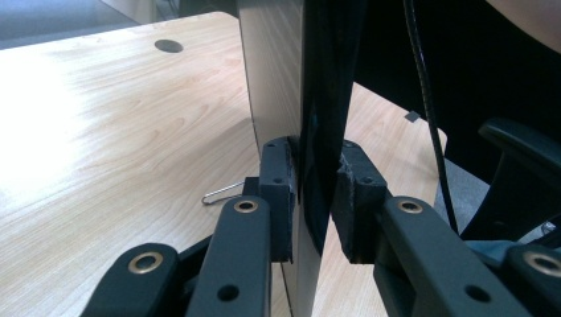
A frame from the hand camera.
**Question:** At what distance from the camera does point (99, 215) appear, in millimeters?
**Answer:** 264 millimeters

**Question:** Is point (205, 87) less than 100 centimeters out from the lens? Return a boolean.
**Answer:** True

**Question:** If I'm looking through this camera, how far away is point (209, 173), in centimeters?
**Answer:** 33.6 centimeters

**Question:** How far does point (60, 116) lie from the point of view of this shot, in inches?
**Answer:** 13.1 inches

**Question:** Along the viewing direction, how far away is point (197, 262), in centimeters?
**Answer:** 7.2 centimeters

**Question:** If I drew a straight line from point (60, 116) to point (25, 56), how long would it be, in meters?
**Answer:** 0.142 meters

